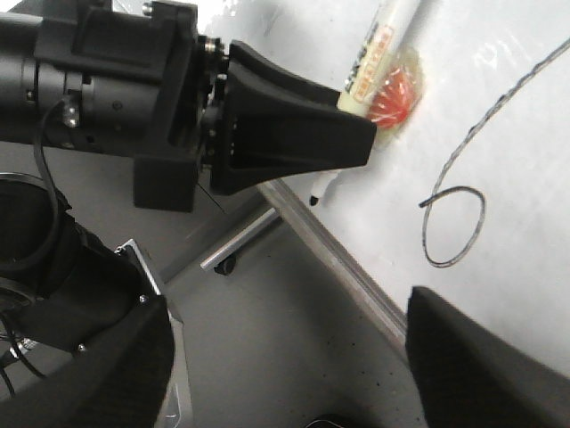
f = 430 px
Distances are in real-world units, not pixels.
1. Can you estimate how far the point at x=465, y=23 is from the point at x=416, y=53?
1.0 inches
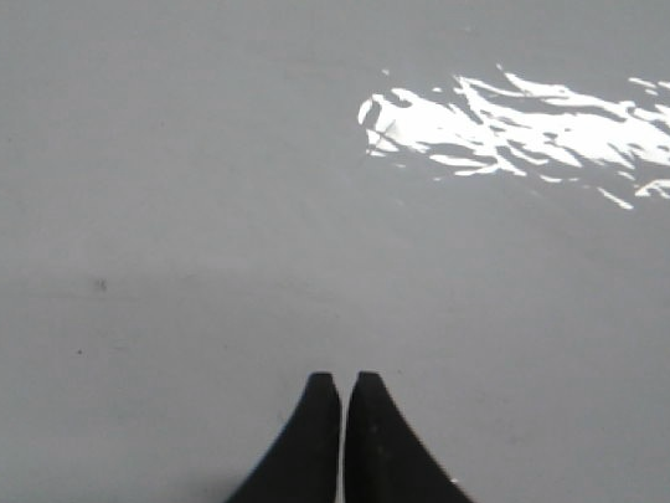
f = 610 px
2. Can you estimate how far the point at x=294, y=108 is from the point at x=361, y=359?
2.9 inches
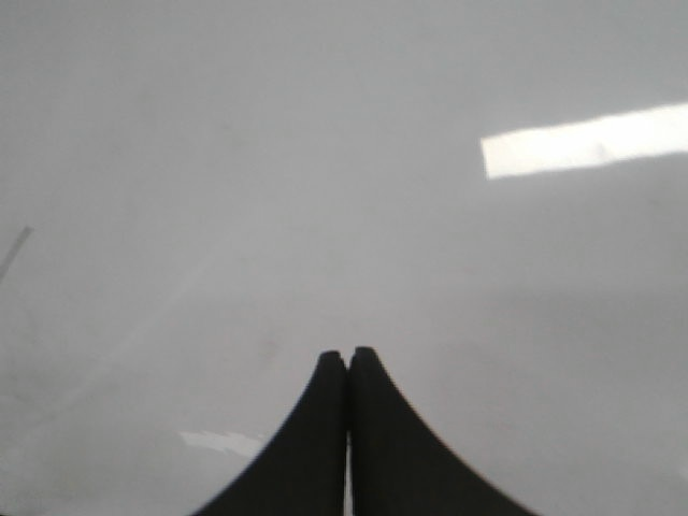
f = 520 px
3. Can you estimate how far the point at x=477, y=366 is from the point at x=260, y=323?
4.0 inches
